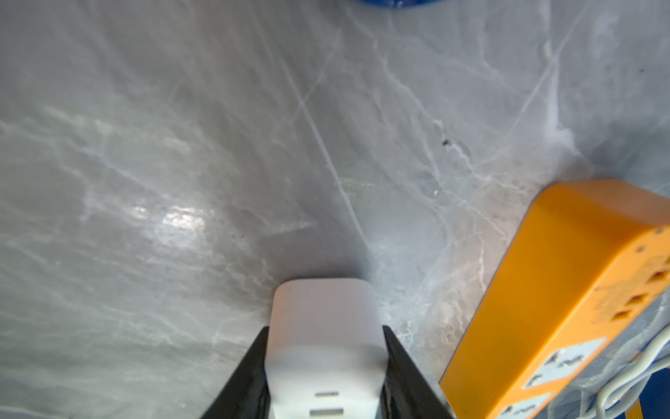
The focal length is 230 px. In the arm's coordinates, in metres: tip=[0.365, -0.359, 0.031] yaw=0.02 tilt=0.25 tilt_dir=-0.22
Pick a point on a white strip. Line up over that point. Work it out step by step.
White strip: pixel (322, 315)
Going straight down, the gripper lands at: (327, 338)
Error right in the picture: about -0.004 m
Error up in the picture: about 0.023 m
Picture right, in the arm's axes = (cos(yaw), sin(yaw)) = (cos(0.02), sin(0.02)) = (1.000, 0.020)
Picture up, in the arm's axes = (-sin(yaw), cos(yaw)) = (-0.020, 1.000)
Move = error right * picture right + error up * picture up = -0.004 * (1.000, 0.020) + 0.023 * (-0.020, 1.000) = (-0.004, 0.023) m
Target = tip + move = (0.365, -0.359) + (-0.004, 0.023) = (0.361, -0.336) m
Distance to move = sqrt((-0.004)^2 + 0.023^2) = 0.023 m
Lined up before the move (within 0.02 m)? 0.023 >= 0.02, so no
